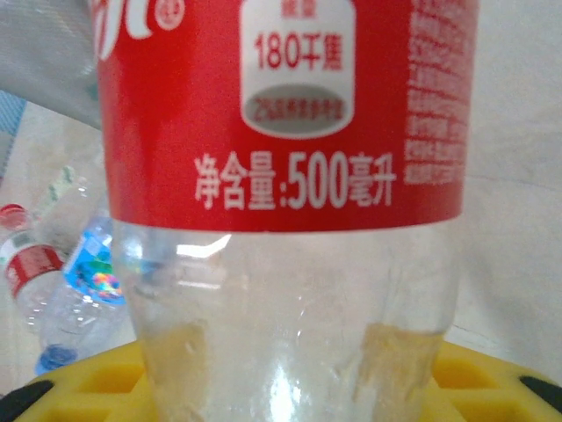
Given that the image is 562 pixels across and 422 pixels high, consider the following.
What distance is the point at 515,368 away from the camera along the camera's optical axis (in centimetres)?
6.6

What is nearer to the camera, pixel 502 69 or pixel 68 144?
pixel 502 69

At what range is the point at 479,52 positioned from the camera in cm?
23.0

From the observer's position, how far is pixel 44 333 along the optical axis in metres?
0.321

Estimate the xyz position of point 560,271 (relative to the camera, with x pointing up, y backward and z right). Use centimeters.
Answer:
(-3.1, -17.9, 14.9)

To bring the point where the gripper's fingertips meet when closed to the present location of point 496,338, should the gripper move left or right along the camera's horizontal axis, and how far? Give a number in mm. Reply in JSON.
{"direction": "right", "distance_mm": 118}

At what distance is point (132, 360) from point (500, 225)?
0.673ft

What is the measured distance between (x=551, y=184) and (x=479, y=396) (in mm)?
185

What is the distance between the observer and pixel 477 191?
0.209 meters

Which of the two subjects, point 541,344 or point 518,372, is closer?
point 518,372

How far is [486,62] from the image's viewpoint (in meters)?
0.226

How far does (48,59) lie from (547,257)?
0.391 m

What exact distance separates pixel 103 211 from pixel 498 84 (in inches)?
12.47

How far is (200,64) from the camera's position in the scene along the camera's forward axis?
5.4 cm

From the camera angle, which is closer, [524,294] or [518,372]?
[518,372]

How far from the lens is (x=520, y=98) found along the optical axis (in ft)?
0.689

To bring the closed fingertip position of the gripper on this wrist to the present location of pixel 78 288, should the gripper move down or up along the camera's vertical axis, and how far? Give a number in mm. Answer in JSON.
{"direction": "down", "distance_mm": 29}

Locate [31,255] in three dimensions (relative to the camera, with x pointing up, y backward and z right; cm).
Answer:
(-4.7, -37.2, -26.8)

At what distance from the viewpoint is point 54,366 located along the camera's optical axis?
32.5 cm

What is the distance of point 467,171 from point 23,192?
62.8cm

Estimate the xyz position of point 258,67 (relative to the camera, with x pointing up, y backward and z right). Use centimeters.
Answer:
(2.3, -5.5, -0.3)

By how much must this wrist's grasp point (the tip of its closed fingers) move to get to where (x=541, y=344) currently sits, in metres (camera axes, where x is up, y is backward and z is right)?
(-0.033, -0.083, 0.134)

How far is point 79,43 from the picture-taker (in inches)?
11.48

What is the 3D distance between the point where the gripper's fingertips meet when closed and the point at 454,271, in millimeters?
149

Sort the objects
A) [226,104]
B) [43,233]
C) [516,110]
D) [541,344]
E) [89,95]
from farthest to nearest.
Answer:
[43,233] → [89,95] → [516,110] → [541,344] → [226,104]

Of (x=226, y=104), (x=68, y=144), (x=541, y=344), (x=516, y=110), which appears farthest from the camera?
(x=68, y=144)

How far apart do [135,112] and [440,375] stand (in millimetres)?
78
